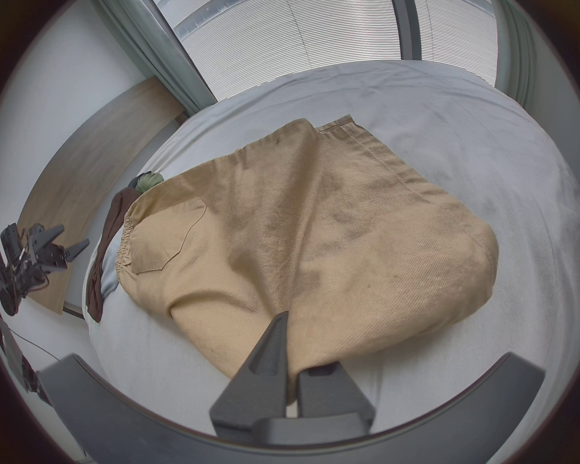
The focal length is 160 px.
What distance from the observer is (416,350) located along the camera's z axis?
0.07m

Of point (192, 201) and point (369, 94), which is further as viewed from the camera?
point (369, 94)

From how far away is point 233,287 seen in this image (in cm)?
11.4

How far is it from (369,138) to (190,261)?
0.24 meters

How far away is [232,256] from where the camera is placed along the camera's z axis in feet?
0.42

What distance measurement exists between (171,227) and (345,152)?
22.5cm

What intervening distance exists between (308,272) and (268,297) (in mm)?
31

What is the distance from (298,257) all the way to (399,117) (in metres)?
0.27

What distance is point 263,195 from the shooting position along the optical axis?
133 millimetres

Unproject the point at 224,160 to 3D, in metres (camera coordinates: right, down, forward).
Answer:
(-0.083, -0.092, 0.183)

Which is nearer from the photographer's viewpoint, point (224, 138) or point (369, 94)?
point (369, 94)

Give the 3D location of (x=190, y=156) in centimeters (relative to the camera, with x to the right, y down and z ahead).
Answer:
(-29.1, -22.1, 38.7)

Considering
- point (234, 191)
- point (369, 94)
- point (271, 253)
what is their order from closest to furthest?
point (271, 253) < point (234, 191) < point (369, 94)

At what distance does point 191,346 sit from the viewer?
0.13m

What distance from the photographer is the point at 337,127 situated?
175 millimetres

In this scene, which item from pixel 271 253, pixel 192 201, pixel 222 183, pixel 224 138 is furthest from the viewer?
pixel 224 138

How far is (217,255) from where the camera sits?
140 mm

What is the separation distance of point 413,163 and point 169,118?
4.578 feet

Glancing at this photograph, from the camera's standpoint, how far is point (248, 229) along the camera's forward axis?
0.13m

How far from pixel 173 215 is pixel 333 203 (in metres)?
0.21

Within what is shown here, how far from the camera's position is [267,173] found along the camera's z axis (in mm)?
144

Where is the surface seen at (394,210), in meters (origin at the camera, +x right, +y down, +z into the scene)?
(0.079, -0.016, 0.105)

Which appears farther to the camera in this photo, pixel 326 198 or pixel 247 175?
pixel 247 175
